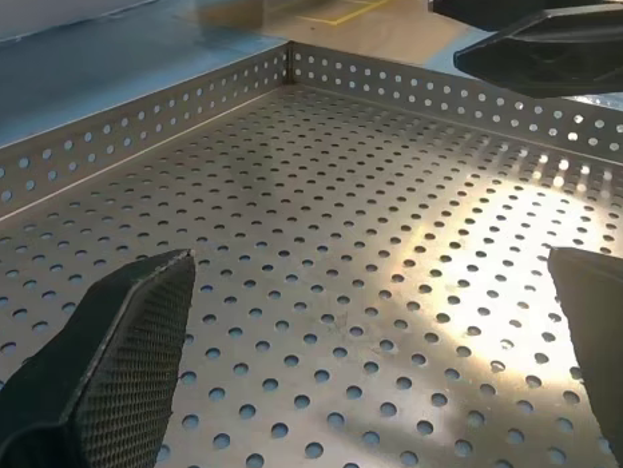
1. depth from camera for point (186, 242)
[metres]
0.286
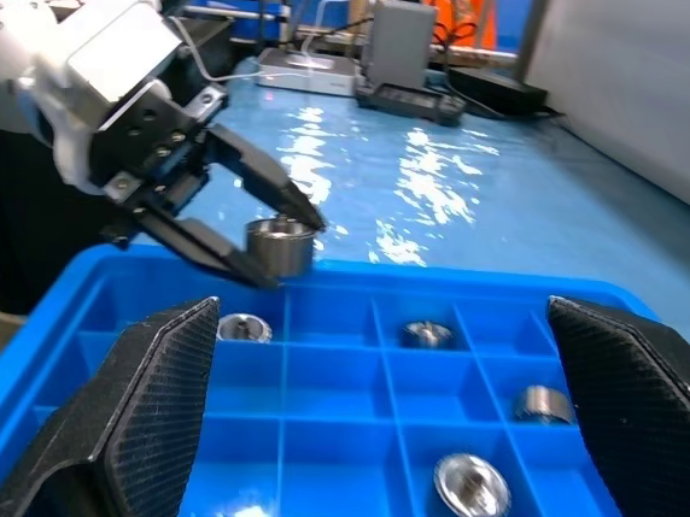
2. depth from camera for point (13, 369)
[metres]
0.198
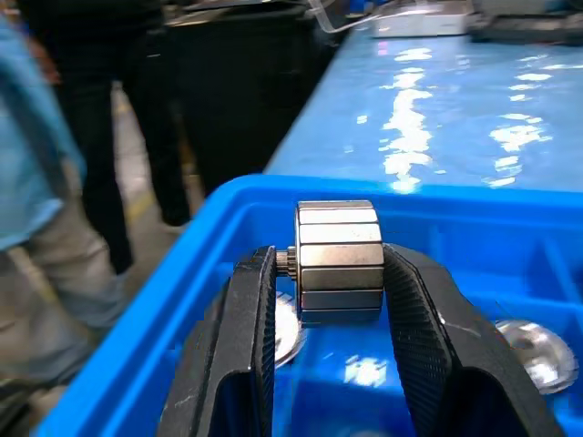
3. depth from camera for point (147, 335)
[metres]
0.131
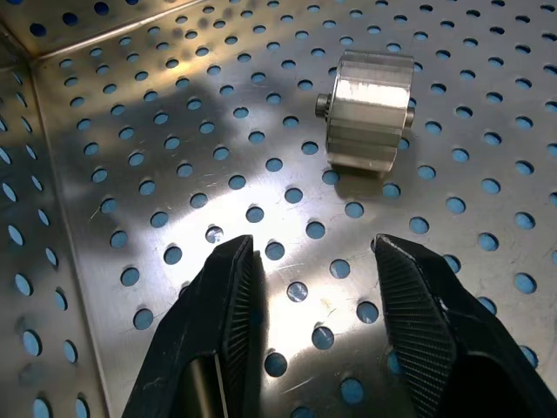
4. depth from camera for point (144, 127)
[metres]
0.144
